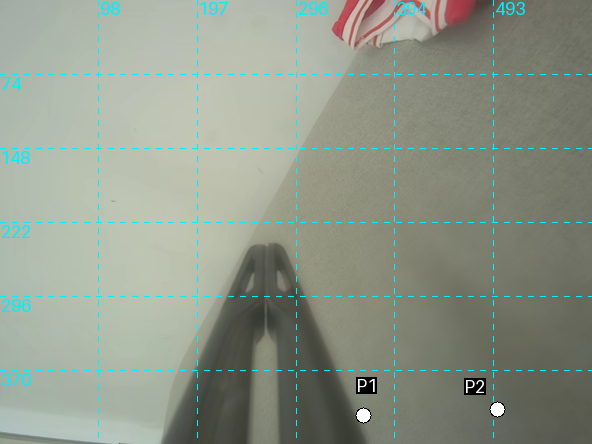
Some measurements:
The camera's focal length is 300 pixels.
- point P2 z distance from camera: 0.128 m.
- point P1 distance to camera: 0.179 m.
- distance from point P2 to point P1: 0.079 m.
